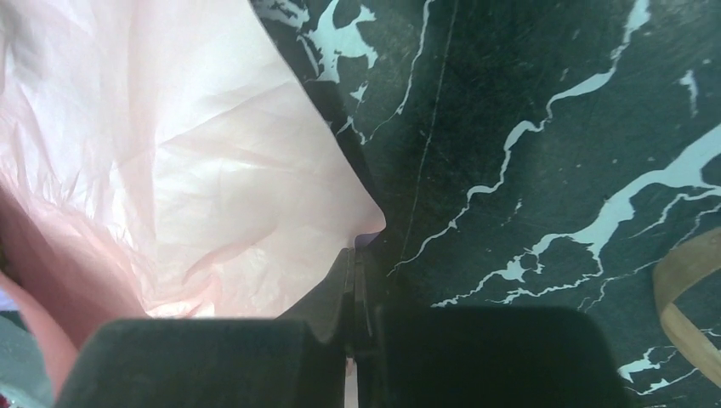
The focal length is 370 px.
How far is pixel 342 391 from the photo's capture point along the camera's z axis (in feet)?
0.198

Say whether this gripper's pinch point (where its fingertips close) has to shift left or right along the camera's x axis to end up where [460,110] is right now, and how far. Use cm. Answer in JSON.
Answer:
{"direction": "right", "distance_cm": 3.0}

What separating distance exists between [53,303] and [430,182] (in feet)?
0.773

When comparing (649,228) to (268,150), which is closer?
(649,228)

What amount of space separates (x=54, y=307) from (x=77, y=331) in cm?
2.0

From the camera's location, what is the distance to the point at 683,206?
102 mm

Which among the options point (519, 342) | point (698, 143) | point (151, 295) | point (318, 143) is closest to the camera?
point (519, 342)

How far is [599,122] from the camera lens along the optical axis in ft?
0.315

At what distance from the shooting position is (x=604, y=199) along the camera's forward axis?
0.353ft

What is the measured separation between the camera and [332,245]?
151 mm

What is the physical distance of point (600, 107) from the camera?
0.308ft

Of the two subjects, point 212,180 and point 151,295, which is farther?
point 151,295

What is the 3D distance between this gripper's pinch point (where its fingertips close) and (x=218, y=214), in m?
0.060

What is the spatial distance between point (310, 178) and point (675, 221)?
0.114 m

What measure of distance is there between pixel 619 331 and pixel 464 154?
0.091 m

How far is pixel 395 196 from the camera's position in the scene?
0.130 metres

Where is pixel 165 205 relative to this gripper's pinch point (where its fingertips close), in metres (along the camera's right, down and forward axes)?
(-0.083, -0.020, 0.009)

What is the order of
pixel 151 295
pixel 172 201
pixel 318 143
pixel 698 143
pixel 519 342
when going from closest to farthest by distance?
pixel 519 342
pixel 698 143
pixel 318 143
pixel 172 201
pixel 151 295

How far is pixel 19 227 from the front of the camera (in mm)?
203

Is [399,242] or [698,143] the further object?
[399,242]

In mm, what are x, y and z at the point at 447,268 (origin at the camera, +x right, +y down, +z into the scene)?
(33, 23, 143)

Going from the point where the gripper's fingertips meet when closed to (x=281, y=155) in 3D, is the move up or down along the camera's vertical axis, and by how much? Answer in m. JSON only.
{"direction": "up", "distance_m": 0.038}

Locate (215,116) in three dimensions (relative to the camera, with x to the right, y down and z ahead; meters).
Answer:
(-0.051, -0.032, 0.130)

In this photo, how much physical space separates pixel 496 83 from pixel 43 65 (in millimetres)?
170

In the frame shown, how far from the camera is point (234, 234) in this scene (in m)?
0.159

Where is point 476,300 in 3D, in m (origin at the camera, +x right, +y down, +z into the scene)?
(0.046, 0.037, 0.148)
